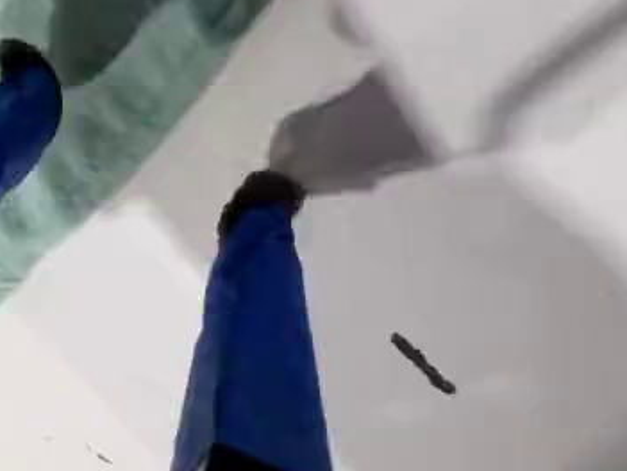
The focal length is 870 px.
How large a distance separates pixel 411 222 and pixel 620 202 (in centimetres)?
3.2

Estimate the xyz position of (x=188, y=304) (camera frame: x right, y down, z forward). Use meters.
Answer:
(-0.025, 0.014, 0.175)

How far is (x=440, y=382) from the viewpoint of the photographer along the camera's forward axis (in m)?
0.169

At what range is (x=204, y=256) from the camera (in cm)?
16.7

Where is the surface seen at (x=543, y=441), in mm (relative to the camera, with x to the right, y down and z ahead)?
(43, 39, 171)

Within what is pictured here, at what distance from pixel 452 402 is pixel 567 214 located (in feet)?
0.156

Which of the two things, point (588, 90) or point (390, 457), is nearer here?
point (588, 90)

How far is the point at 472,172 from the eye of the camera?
14.1 centimetres

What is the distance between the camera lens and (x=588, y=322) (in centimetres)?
15.2

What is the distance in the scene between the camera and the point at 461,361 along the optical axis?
0.164m

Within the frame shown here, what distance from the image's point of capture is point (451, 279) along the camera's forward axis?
0.505ft

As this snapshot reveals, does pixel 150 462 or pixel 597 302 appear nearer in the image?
pixel 597 302

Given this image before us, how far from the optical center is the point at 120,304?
7.11 inches

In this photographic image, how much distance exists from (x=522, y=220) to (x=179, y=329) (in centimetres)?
7.4

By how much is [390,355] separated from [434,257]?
0.025 meters

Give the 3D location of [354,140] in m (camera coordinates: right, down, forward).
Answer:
(0.007, -0.016, 0.144)

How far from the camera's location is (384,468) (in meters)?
0.187

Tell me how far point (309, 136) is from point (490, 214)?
32mm

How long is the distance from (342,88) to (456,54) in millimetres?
18

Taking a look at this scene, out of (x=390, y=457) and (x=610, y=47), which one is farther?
(x=390, y=457)

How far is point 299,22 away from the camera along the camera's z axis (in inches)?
5.31
